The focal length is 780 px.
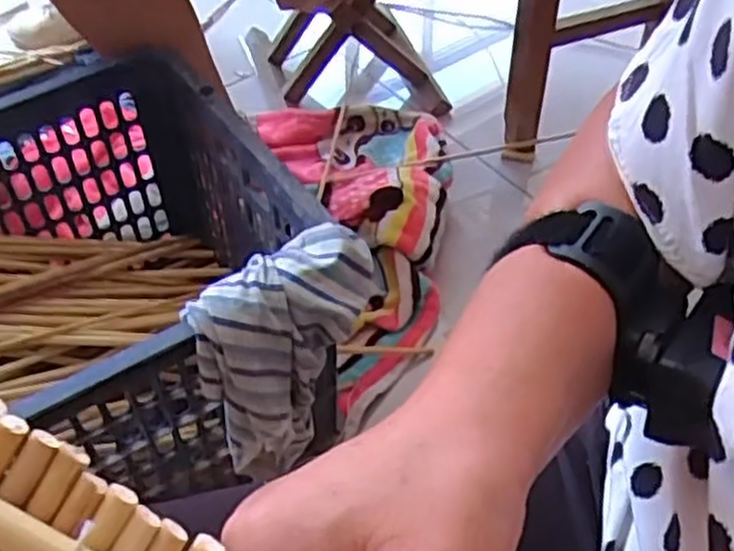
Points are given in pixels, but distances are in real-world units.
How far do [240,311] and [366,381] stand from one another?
0.32 meters

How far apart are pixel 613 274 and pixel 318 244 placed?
1.017ft

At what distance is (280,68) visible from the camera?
43.66 inches

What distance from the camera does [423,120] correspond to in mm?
1019

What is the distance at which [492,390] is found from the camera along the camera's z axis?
23.2cm

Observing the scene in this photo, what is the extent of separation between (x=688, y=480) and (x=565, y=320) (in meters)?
0.10

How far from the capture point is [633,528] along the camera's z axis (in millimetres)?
333

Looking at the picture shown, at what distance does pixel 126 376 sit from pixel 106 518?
330 mm

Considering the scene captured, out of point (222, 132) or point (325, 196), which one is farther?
point (325, 196)

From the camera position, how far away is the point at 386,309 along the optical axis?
2.829ft

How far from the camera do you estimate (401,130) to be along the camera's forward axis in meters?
1.04

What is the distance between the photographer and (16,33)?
1.17 meters

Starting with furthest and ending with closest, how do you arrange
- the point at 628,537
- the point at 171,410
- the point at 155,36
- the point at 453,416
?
the point at 155,36 → the point at 171,410 → the point at 628,537 → the point at 453,416

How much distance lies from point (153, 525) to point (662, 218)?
19.9 centimetres

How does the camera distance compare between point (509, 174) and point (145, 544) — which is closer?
point (145, 544)

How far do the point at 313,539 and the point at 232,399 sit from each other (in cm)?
35.3

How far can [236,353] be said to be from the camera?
518 millimetres

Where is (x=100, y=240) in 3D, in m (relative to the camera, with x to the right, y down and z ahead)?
(-0.277, -0.036, 0.809)

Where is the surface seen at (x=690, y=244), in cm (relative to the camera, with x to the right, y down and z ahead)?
(11.4, -1.1, 27.8)

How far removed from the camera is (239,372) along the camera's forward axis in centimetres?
52.3

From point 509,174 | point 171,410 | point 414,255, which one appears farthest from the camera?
point 509,174

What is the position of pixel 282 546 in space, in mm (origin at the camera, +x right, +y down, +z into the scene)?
(-22, 69, 200)
